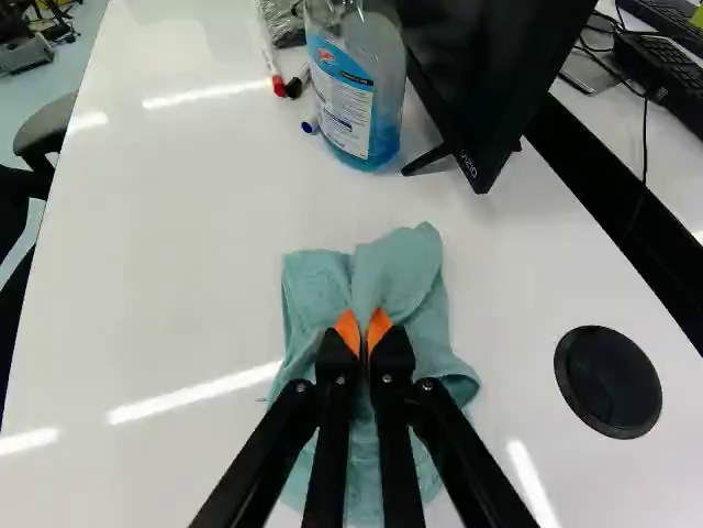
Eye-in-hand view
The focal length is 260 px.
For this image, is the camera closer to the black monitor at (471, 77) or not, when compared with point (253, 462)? No
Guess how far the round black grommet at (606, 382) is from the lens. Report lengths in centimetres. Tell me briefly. Around 21.0 cm.
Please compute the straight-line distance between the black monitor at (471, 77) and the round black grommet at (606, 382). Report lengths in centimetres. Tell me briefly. Approximately 27.3 cm.
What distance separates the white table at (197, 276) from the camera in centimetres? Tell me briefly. About 25.1 cm from the camera.
